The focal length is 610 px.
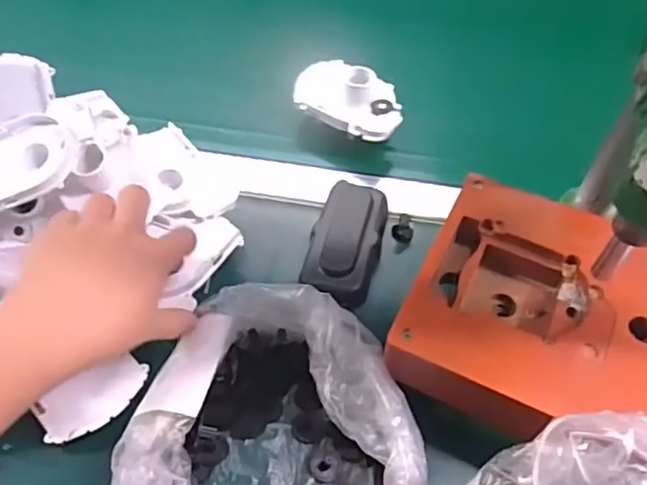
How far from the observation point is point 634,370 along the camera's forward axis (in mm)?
338

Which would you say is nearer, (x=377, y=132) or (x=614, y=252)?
(x=614, y=252)

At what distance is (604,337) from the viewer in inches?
13.82

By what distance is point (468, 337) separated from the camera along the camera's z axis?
35.1cm

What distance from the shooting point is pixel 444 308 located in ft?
1.193

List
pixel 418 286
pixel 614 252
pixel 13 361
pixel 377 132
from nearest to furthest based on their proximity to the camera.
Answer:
pixel 13 361
pixel 614 252
pixel 418 286
pixel 377 132

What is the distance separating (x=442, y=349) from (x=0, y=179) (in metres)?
0.324

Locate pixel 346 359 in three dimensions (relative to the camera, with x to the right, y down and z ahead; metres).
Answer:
(0.014, 0.070, 0.364)

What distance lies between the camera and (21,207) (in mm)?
434

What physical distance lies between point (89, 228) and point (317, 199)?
19.8cm

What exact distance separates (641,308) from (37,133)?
0.413 metres

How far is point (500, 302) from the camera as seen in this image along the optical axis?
1.319 feet

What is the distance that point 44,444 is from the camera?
0.370 metres

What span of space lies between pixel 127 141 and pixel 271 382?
0.207 m

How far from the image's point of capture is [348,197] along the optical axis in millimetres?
464

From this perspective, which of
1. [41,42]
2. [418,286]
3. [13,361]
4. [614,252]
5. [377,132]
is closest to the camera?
[13,361]

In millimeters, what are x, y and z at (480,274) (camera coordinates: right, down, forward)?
(105, 22, 408)

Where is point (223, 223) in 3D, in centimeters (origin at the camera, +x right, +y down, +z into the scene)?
(-7.5, -1.5, 45.3)

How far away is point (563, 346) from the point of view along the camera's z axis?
1.132 feet

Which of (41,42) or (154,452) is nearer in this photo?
(154,452)

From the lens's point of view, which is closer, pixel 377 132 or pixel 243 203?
pixel 243 203

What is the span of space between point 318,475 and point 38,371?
6.78 inches

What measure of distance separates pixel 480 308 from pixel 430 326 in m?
0.063
